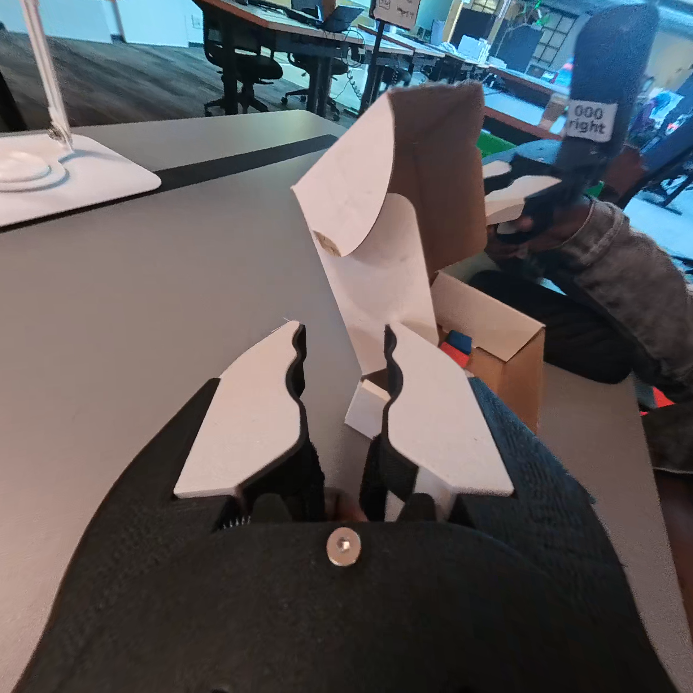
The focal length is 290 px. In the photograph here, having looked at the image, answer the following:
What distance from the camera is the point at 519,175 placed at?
0.269 meters

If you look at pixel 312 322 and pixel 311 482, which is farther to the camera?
pixel 312 322

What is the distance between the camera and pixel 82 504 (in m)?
0.146

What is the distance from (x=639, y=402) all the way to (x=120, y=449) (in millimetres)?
561

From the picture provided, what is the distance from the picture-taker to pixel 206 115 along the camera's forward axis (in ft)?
8.237

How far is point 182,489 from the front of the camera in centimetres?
6.2

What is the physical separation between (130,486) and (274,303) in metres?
0.218

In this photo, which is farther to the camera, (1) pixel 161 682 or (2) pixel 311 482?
(2) pixel 311 482

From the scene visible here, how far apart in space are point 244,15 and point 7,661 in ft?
8.445

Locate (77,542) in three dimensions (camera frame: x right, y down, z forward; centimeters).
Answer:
(-12.6, 9.2, 13.6)

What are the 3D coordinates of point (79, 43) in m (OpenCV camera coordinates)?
(-2.784, -3.157, 3.029)

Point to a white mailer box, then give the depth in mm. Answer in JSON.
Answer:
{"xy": [491, 330], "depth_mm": 273}

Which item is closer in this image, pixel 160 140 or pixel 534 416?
pixel 534 416

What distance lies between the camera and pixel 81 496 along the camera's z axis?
0.484ft

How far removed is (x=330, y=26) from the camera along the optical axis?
6.791 feet

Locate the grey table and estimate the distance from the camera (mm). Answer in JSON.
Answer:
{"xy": [150, 300], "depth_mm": 238}

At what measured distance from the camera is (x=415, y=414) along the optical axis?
80mm

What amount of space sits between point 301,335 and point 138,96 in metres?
3.678

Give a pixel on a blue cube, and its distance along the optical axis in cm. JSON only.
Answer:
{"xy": [459, 340], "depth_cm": 26.2}

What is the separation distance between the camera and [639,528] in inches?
8.14
